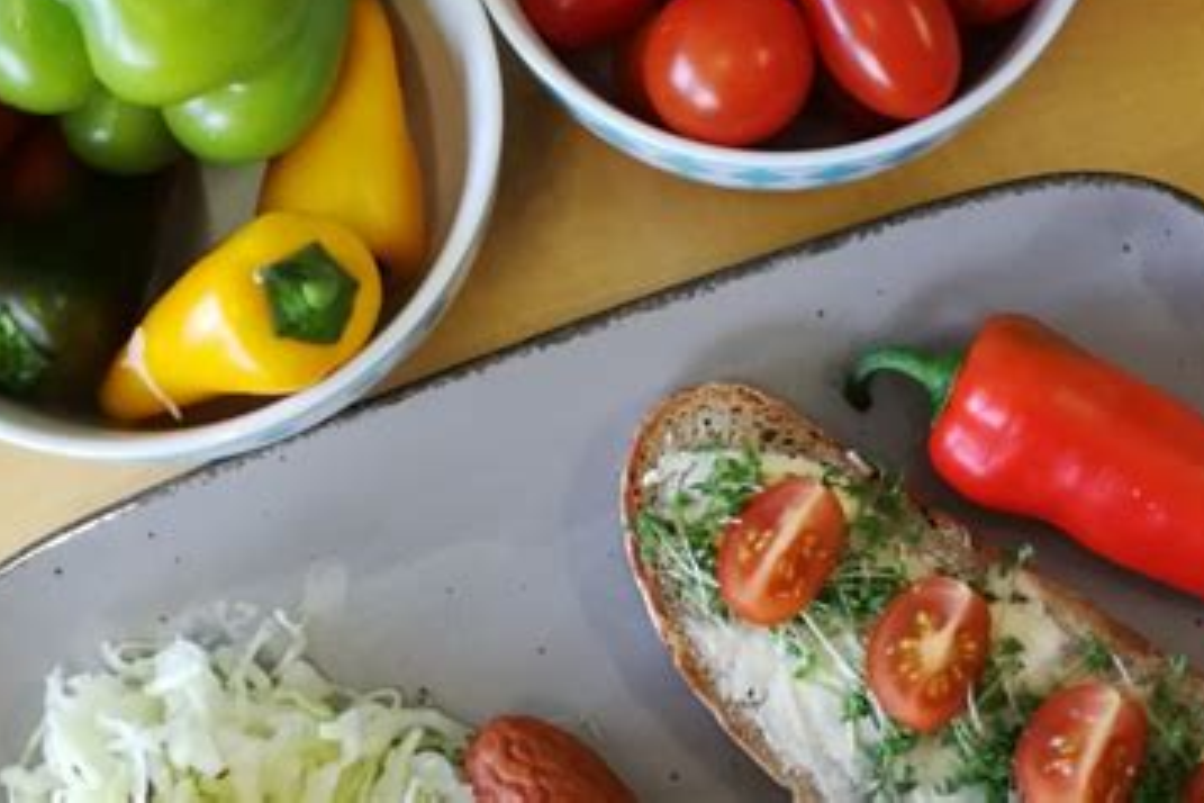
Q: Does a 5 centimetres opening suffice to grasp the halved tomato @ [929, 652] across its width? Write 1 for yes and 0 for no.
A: 1
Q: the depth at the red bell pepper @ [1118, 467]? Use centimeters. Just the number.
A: 51.6
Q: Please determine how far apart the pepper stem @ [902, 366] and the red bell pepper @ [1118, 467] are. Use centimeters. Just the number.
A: 4.4
